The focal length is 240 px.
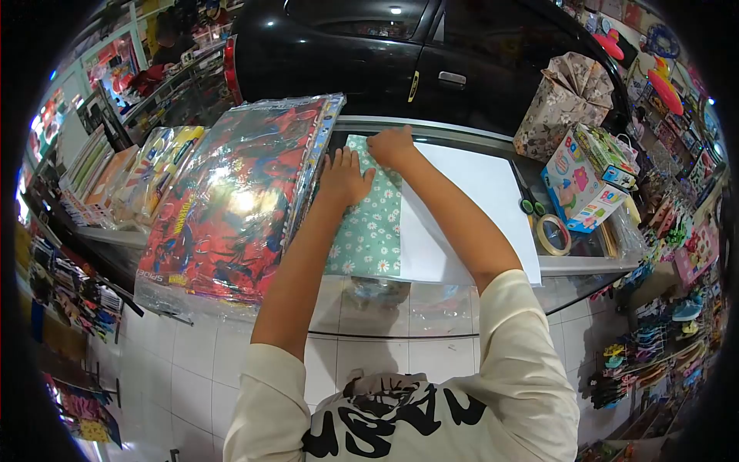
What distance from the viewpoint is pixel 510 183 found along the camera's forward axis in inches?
17.40

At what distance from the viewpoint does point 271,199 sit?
34.5 cm

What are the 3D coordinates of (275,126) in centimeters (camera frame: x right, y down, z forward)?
(-22.6, -25.2, 45.3)

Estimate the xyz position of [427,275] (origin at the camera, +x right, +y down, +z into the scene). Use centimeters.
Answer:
(7.4, 5.2, 32.8)

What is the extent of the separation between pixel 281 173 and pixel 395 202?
0.202 meters

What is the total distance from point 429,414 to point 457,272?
20.9cm

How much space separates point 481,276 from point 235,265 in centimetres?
32.8

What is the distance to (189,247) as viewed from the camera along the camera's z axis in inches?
11.68

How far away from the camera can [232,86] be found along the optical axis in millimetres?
792

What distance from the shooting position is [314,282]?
275mm

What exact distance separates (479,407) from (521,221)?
344mm

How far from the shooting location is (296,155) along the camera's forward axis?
395 millimetres

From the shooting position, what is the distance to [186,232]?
30.8 centimetres

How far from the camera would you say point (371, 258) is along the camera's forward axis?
1.038 feet

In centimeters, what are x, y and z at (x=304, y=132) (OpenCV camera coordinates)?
(-14.6, -21.6, 43.2)

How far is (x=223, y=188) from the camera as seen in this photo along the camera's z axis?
0.355 metres

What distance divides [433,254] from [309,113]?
1.343 ft

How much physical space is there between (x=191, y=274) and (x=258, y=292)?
126 mm
